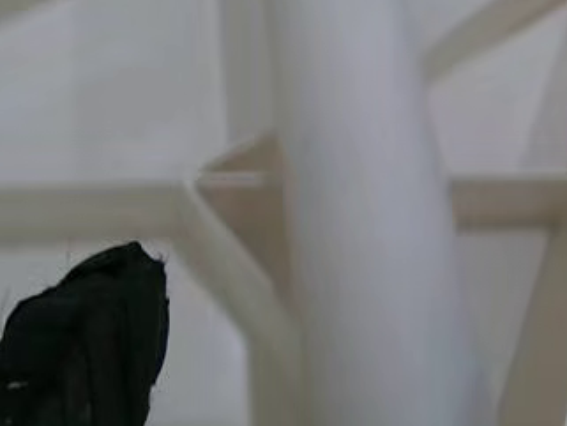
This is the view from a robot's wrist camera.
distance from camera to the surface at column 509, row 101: 170 millimetres
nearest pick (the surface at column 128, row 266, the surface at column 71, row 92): the surface at column 128, row 266
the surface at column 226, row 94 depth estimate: 166 millimetres
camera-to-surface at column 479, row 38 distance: 171 millimetres
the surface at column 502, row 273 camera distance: 157 millimetres
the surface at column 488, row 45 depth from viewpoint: 173 millimetres
